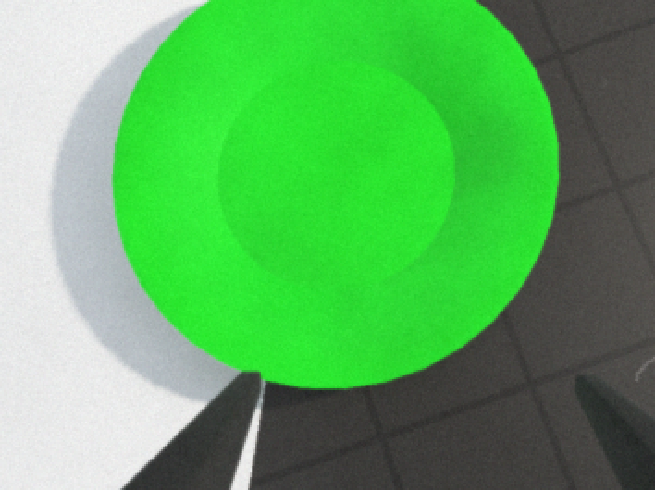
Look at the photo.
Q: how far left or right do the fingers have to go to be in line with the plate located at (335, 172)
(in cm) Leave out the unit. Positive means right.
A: -2.7
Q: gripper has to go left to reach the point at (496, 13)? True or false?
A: false
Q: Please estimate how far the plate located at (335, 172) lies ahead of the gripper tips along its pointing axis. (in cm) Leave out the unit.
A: 10.1
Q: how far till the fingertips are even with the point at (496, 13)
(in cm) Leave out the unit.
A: 13.3
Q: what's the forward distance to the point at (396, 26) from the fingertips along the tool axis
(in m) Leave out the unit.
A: 0.120
